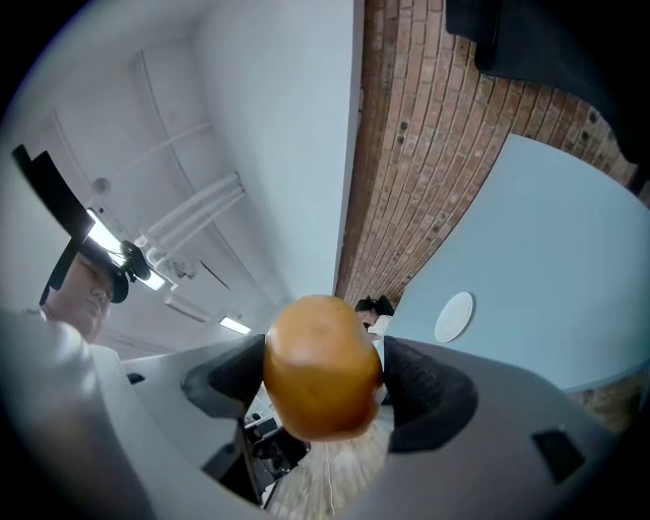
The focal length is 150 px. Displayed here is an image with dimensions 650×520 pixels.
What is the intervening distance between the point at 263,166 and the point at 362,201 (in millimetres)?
884

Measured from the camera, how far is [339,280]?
202.1cm

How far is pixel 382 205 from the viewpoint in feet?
3.06

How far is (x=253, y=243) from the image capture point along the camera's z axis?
8.476 ft

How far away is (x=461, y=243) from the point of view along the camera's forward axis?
1.764 feet

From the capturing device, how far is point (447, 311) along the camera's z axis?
0.39 metres

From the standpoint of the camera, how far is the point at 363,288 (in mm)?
1782

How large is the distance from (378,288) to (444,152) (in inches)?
52.75

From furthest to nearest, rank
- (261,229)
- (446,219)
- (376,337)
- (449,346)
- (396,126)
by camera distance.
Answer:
1. (261,229)
2. (376,337)
3. (446,219)
4. (396,126)
5. (449,346)

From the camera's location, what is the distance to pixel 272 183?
4.054ft

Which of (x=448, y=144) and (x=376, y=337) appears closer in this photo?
(x=448, y=144)

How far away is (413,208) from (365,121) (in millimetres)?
559

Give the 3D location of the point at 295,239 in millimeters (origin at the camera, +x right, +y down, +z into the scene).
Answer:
(-326, -255, 1697)

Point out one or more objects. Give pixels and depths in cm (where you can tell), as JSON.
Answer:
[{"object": "food", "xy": [321, 368]}, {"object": "plate", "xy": [453, 317], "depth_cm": 33.7}]

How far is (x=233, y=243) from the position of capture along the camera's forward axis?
2247 mm

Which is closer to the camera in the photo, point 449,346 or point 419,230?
point 449,346

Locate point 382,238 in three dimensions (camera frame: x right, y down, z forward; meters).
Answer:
(0.442, -0.180, 1.116)

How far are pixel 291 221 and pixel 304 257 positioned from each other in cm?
52.6
